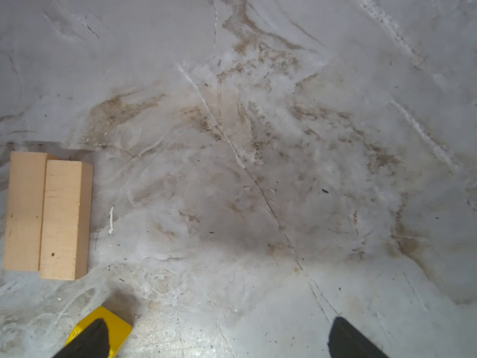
which closer to fingertip, the plain tan wooden plank at pixel x=68, y=179 or the yellow block at pixel x=120, y=329
Answer in JSON. Answer: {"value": "yellow block"}
